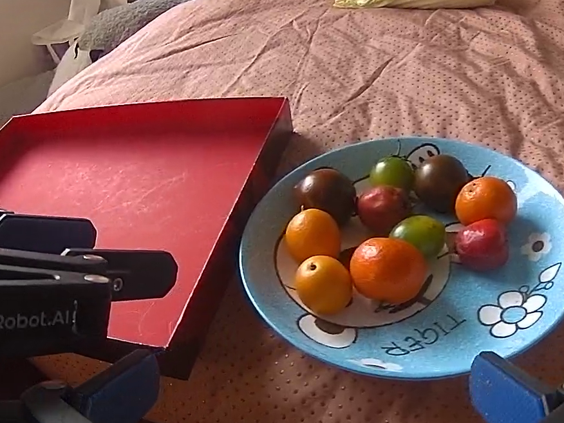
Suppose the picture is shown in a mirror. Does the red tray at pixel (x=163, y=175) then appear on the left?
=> no
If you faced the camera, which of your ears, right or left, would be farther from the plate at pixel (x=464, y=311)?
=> right
